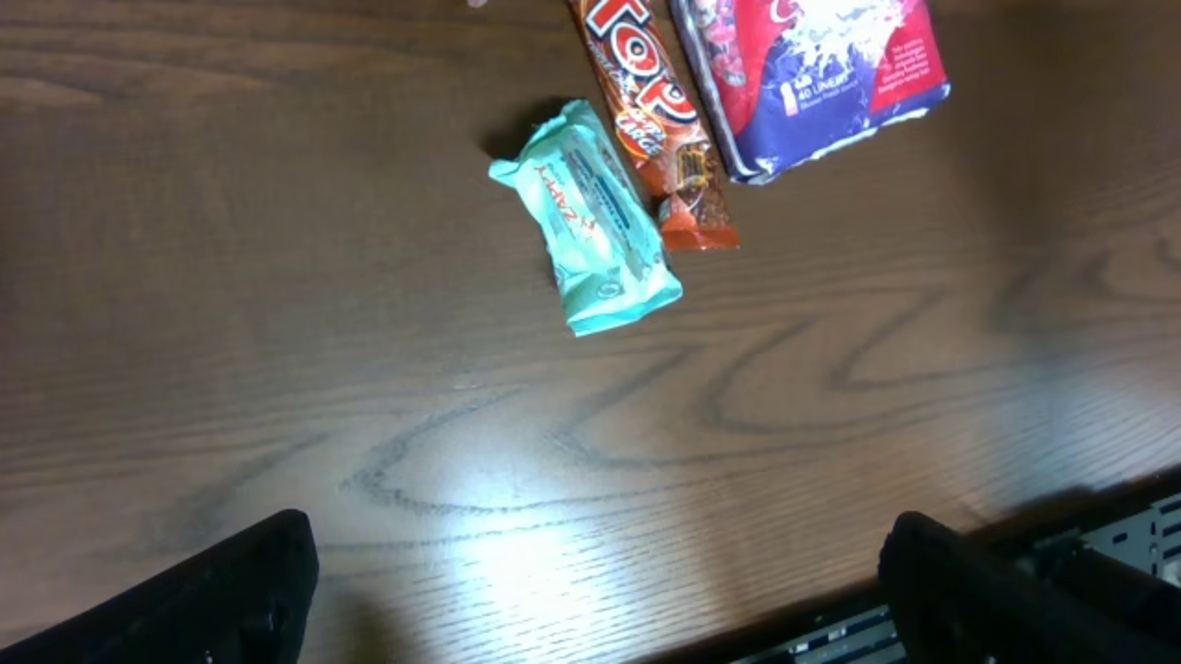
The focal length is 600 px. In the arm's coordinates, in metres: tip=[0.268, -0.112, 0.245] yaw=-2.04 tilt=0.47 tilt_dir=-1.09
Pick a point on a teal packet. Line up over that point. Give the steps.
Teal packet: at (567, 177)
Going straight down, the gripper lands at: (465, 356)
Gap right in the picture ≈ 0.047 m
Gap up in the picture ≈ 0.095 m
Picture right, in the arm's axes = (cos(yaw), sin(yaw)) = (cos(-2.04), sin(-2.04)) = (-0.452, -0.892)
Picture up, in the arm's axes = (-sin(yaw), cos(yaw)) = (0.892, -0.452)
Move = gap right * picture right + gap up * picture up = 0.047 * (-0.452, -0.892) + 0.095 * (0.892, -0.452) = (0.063, -0.085) m
New position = tip + move = (0.268, -0.112) + (0.063, -0.085) = (0.331, -0.197) m
Distance to move = sqrt(0.063^2 + (-0.085)^2) = 0.106 m
Lined up before moving (within 0.02 m)? 0.106 >= 0.02, so no
